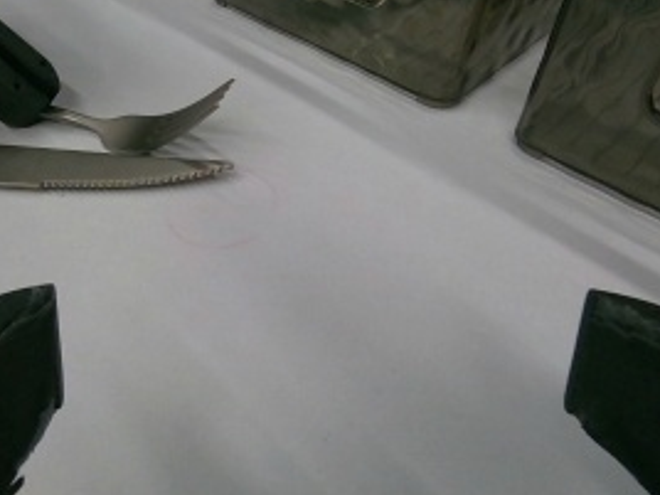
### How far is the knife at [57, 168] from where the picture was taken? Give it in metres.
About 0.191 metres

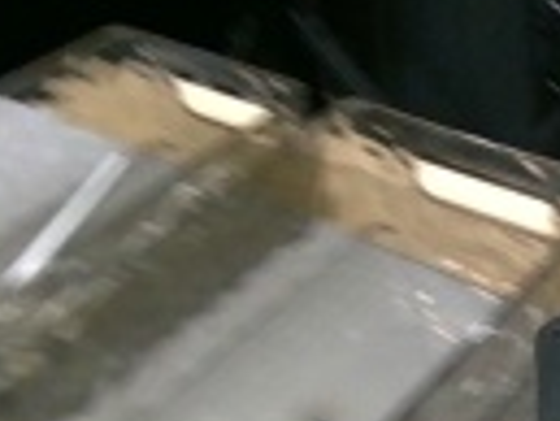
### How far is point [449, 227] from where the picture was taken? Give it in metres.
About 0.468 metres

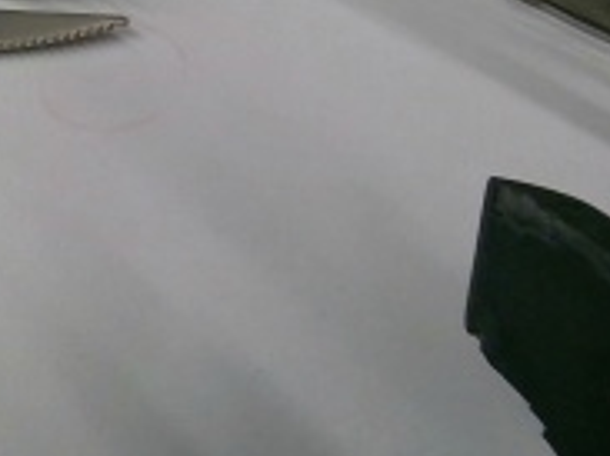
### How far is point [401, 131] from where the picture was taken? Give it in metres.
About 0.179 metres

